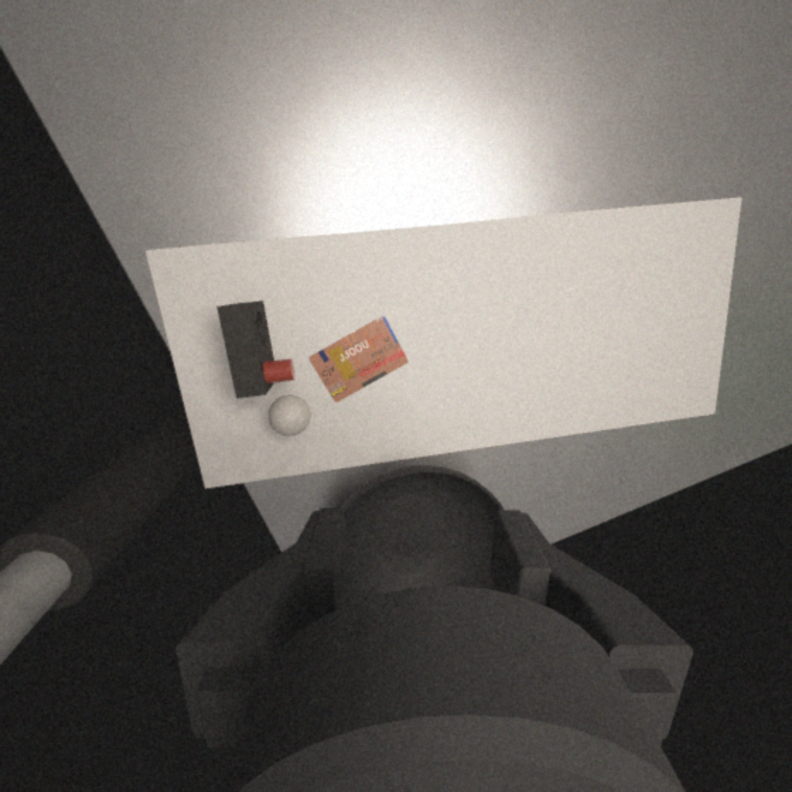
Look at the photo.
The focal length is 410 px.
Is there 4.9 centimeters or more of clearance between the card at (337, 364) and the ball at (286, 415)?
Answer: No
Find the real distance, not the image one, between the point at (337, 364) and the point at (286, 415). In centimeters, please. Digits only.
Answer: 7.2
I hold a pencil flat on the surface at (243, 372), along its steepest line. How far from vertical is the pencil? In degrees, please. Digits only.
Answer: 90
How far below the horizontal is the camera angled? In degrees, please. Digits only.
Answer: 73
